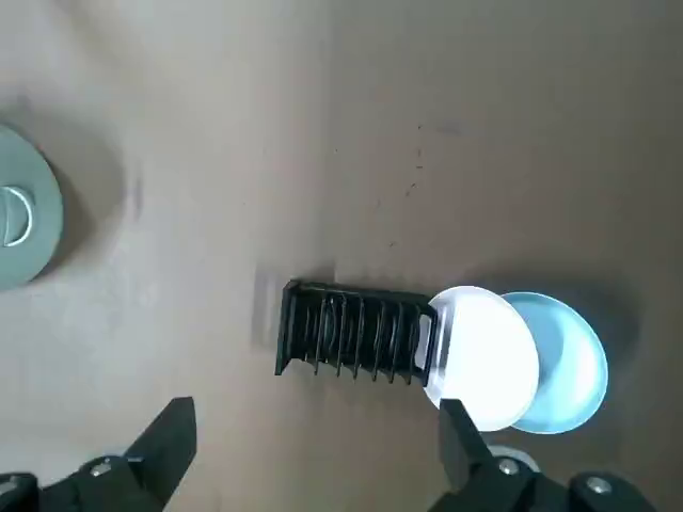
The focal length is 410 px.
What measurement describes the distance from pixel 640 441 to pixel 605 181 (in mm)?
399

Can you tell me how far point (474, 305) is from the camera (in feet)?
1.846

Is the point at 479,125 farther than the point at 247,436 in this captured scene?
No

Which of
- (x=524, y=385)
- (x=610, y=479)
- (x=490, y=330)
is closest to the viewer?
(x=610, y=479)

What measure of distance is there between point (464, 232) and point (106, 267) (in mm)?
538

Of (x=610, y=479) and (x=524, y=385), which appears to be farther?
(x=524, y=385)

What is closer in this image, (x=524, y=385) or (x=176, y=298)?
(x=524, y=385)

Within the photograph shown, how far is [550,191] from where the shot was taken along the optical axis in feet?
1.943

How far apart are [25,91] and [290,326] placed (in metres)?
0.518

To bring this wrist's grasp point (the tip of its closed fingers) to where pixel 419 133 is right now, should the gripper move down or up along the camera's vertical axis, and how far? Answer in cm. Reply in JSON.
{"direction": "up", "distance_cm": 23.2}

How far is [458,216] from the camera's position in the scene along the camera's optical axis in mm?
599

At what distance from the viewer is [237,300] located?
0.621 meters

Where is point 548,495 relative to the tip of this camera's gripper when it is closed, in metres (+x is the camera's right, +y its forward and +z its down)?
(0.055, -0.063, -0.001)

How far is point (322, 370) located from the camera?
62.9 centimetres

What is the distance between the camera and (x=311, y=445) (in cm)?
64.1

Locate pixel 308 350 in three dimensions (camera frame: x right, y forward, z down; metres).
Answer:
(-0.049, 0.595, 0.133)

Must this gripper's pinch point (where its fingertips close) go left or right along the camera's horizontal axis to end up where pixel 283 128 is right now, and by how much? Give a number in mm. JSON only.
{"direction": "left", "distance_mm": 77}

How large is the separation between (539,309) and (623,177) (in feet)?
0.774

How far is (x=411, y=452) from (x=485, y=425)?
0.549 ft

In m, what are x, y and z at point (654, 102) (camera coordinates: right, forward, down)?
(0.438, 0.576, -0.218)

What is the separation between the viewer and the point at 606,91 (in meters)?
0.576

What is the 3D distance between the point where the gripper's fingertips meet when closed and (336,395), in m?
0.501

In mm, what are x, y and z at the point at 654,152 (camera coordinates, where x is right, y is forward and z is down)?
(443, 582, -151)

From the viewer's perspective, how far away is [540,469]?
0.635 metres

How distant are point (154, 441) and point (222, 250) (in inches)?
20.60

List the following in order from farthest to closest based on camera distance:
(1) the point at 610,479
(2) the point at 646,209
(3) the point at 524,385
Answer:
(2) the point at 646,209, (3) the point at 524,385, (1) the point at 610,479

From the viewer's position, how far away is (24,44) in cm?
59.1
